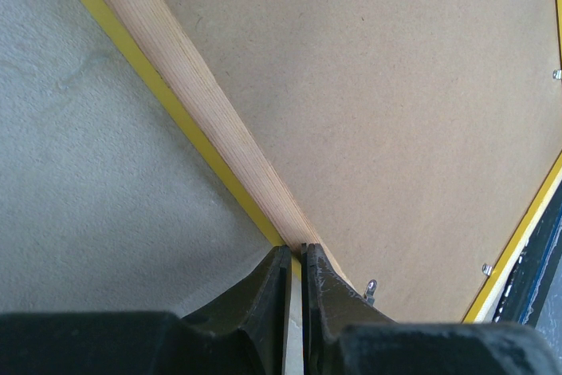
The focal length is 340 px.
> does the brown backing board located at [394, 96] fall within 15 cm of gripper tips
yes
